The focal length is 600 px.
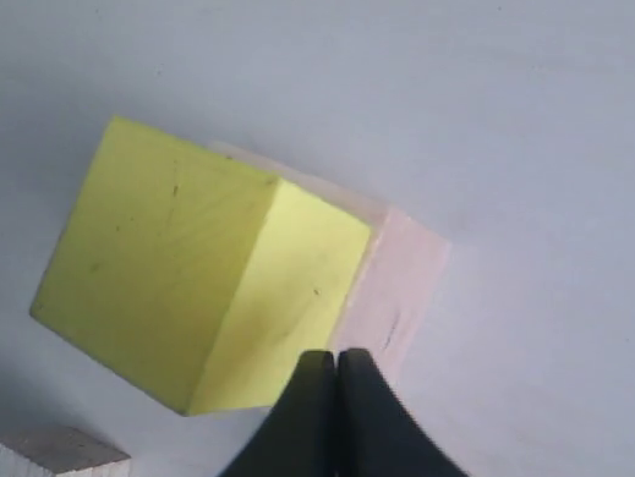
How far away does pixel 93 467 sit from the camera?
295 millimetres

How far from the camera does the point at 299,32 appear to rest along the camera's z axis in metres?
0.316

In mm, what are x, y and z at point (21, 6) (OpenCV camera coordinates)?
(-207, -162, 427)

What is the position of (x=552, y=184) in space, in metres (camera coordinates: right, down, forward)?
(0.097, -0.023, 0.249)

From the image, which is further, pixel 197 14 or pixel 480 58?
pixel 197 14

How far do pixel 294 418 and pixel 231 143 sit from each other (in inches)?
9.86

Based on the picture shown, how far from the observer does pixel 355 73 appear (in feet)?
0.976

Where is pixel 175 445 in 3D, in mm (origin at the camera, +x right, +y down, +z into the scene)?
(-72, 105, 311)

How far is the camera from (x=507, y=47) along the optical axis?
266 mm

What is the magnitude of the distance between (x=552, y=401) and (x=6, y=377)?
1.025ft

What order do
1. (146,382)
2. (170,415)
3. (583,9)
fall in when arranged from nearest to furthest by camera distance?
(146,382)
(583,9)
(170,415)

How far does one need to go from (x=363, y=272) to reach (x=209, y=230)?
2.39 inches

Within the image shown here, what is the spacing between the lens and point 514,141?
0.258m

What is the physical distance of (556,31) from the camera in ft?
0.845

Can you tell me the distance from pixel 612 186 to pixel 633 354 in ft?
0.213

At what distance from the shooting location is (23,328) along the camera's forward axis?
37.5 centimetres

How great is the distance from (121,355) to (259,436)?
0.082 metres

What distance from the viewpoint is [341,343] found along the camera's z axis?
199mm

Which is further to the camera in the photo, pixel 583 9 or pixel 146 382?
pixel 583 9

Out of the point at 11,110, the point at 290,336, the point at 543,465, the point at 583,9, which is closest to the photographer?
the point at 290,336

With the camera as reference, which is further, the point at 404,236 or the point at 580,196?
the point at 580,196

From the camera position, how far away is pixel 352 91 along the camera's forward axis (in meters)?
0.297

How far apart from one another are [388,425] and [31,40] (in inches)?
16.53
